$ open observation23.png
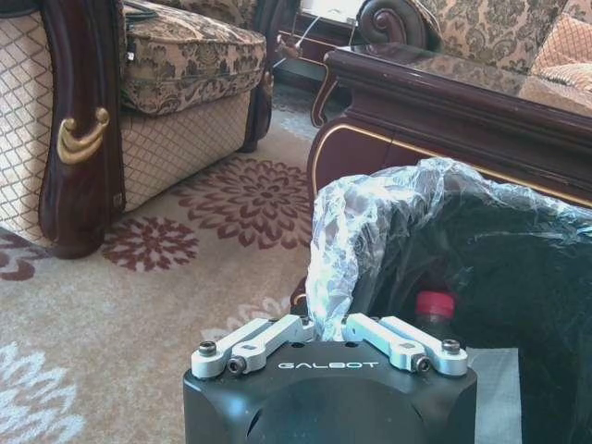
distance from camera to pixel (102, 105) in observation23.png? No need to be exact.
It's roughly 656 millimetres from the lens.
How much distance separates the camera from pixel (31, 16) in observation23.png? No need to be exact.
Somewhere near 522 millimetres.
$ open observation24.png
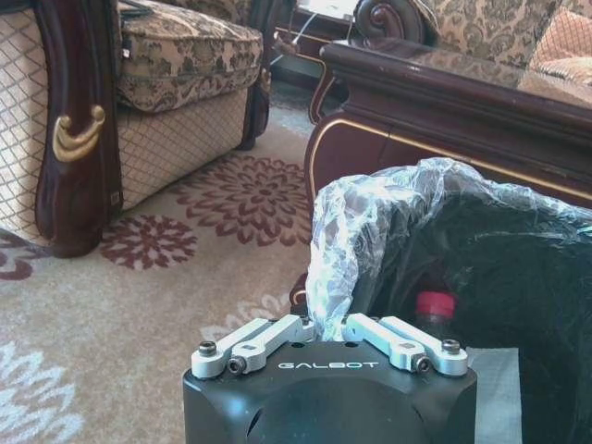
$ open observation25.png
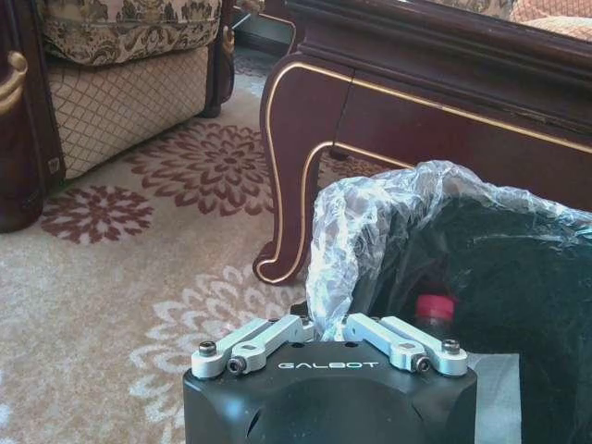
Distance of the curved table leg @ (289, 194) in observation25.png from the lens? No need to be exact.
Depth: 603 millimetres.
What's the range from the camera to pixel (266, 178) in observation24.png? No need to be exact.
It's roughly 1267 millimetres from the lens.
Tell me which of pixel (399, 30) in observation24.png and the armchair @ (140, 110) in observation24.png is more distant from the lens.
Pixel (399, 30) in observation24.png, by depth.
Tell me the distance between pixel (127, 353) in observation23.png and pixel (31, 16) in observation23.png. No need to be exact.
It comes to 533 millimetres.
